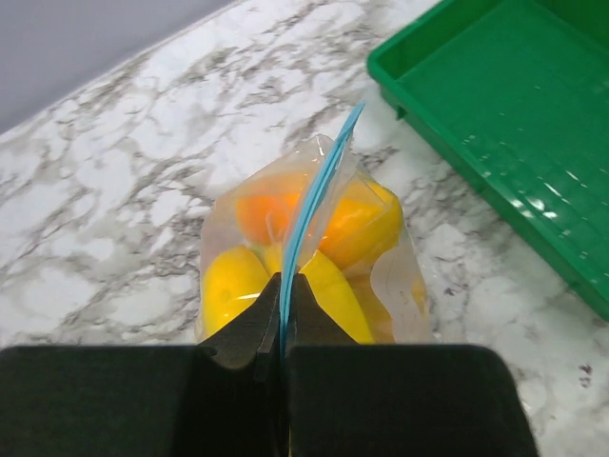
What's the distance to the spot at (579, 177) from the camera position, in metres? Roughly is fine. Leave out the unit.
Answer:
0.39
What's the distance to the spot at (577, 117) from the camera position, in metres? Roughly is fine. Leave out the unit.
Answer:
0.40
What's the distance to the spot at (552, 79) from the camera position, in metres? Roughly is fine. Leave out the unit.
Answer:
0.42
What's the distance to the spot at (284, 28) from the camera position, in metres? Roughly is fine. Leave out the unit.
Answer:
0.52
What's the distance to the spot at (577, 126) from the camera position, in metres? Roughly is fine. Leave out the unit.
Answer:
0.40
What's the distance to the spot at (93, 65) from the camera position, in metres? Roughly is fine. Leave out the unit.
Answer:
0.55
